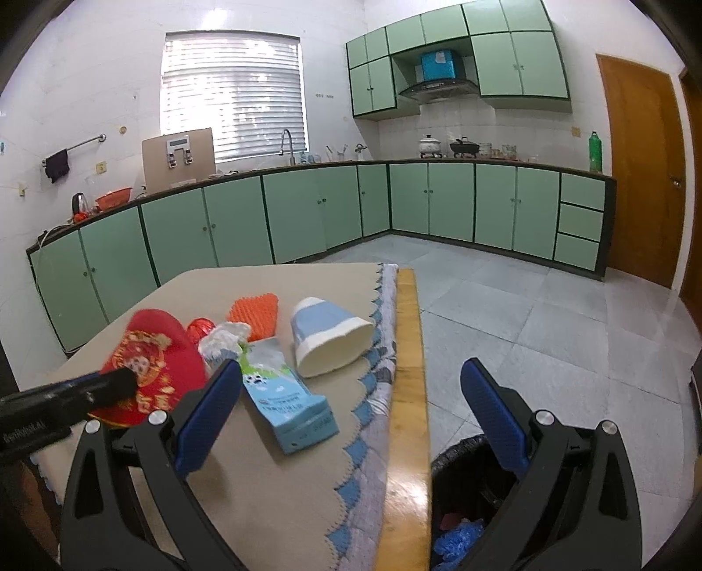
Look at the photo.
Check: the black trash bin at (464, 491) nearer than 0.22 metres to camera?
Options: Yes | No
No
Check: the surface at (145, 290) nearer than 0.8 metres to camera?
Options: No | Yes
No
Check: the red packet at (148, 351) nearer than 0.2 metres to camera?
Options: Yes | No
Yes
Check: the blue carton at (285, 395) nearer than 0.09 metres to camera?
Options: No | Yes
No
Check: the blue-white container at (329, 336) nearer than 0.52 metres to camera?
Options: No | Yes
Yes
